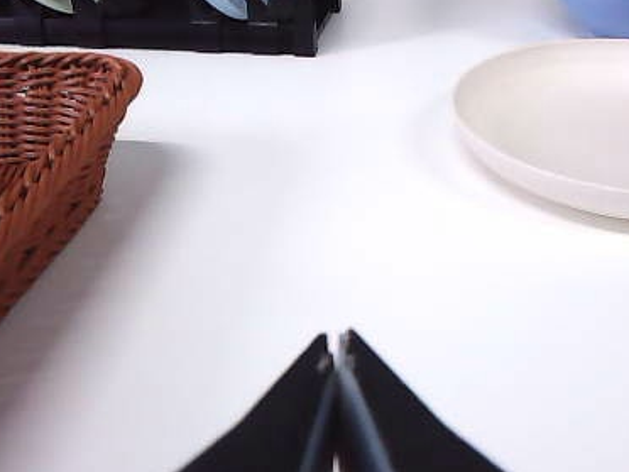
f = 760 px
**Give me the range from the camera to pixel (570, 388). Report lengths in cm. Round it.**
28cm

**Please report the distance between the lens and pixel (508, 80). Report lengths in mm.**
467mm

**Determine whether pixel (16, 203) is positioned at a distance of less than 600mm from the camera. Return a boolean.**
true

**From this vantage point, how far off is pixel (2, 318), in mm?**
326mm

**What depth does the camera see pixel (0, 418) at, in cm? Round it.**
28cm

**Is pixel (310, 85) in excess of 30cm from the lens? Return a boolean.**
true

